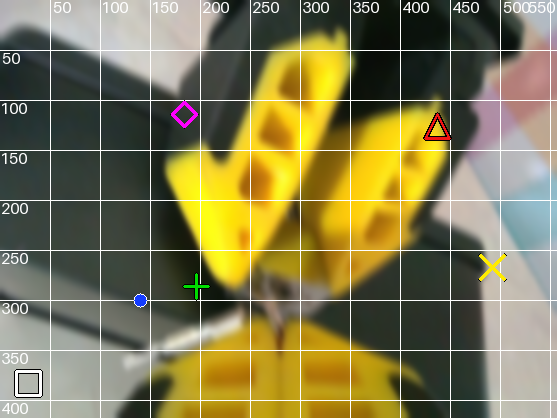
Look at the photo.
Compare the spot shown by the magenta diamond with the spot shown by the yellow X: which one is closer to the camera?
the spot shown by the magenta diamond
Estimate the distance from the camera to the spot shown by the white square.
~220 mm
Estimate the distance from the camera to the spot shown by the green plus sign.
~114 mm
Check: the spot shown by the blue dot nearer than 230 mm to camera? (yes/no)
yes
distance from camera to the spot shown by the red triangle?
~95 mm
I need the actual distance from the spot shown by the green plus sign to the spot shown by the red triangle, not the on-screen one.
~89 mm
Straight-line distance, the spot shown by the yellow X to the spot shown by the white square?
~507 mm
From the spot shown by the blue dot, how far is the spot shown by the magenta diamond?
~58 mm
